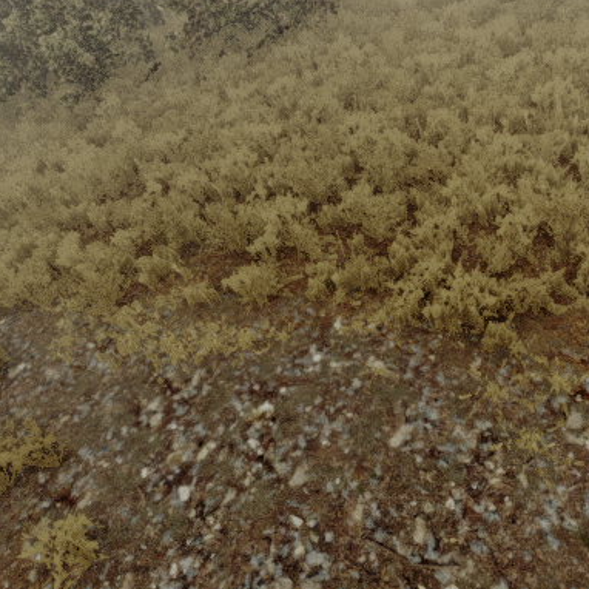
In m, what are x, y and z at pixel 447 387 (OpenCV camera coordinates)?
(1.51, 0.90, 4.75)

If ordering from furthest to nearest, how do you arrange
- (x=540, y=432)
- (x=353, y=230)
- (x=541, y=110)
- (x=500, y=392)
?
(x=541, y=110) > (x=353, y=230) > (x=500, y=392) > (x=540, y=432)

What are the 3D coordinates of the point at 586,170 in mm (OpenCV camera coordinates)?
(3630, -1545, 5698)

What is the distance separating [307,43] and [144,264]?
21.2 feet

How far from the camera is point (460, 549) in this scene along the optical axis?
12.7 ft

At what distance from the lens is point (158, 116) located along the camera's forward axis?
34.0 feet

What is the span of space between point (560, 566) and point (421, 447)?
52.8 inches

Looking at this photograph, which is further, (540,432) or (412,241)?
(412,241)

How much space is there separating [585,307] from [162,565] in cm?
467

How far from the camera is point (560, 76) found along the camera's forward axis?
647 cm

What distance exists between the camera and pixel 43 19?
32.4ft

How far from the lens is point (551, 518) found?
3.80 m

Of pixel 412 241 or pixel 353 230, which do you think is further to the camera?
pixel 353 230

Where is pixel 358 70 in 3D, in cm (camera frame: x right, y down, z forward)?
(124, -430, 910)

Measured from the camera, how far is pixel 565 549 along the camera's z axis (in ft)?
12.0

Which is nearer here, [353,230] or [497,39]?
[353,230]

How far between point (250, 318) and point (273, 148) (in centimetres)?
341

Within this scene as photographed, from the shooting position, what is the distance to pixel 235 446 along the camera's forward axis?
5.00 m

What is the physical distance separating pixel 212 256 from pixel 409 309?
3.00 metres

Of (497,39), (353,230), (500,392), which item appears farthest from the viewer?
(497,39)

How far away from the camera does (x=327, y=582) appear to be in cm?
400

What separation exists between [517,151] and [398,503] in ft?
16.8

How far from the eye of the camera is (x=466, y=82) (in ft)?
26.3
